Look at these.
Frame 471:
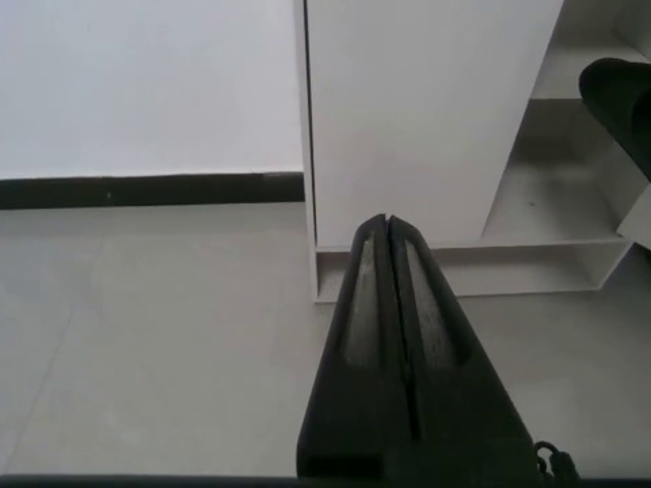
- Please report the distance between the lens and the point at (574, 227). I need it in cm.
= 57.8
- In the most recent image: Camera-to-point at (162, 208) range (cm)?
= 74.5
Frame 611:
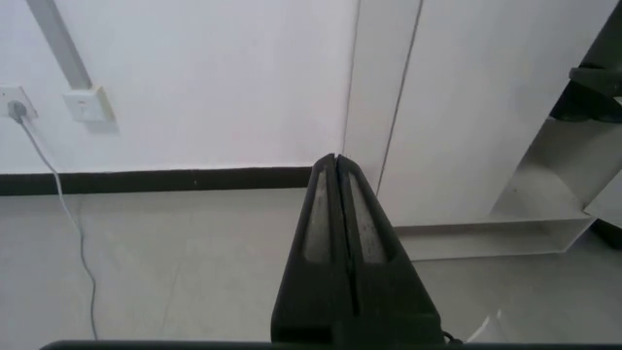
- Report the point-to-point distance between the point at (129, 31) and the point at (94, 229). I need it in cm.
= 40.6
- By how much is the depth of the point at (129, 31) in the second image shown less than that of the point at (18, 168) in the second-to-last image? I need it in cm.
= 19.2
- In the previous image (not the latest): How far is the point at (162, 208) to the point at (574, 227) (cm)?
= 63.4
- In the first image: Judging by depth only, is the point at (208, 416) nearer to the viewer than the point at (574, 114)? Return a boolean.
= true
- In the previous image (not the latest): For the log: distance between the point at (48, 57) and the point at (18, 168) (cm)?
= 20.5
